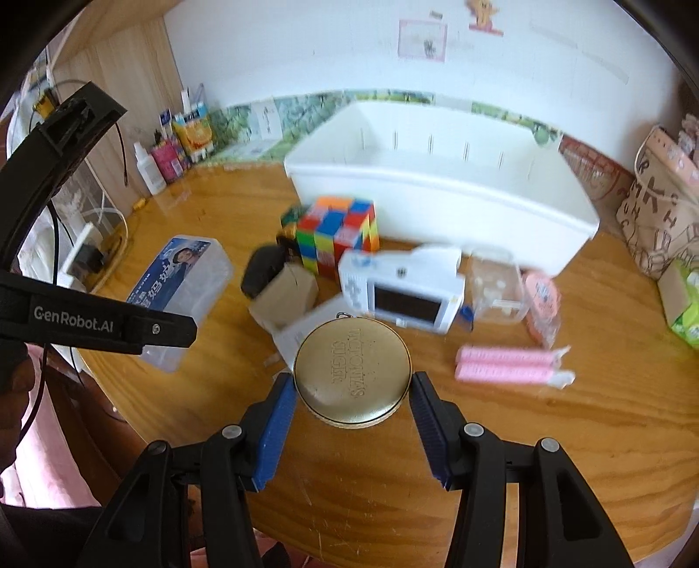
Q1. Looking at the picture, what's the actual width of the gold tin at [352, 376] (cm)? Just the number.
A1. 5.0

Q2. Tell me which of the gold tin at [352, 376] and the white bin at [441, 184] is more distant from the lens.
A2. white bin

